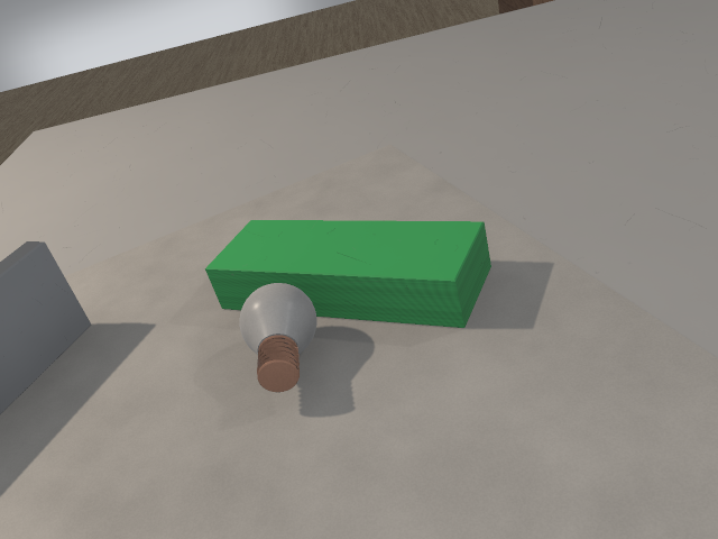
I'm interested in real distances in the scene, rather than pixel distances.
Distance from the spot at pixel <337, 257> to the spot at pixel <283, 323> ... 4.8 cm
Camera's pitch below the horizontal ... 32°
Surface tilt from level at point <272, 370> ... 89°
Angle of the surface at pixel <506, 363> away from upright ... 90°
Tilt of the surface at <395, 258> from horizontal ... 0°
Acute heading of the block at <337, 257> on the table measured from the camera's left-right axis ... 23°
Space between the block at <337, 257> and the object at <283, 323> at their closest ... 0.7 cm
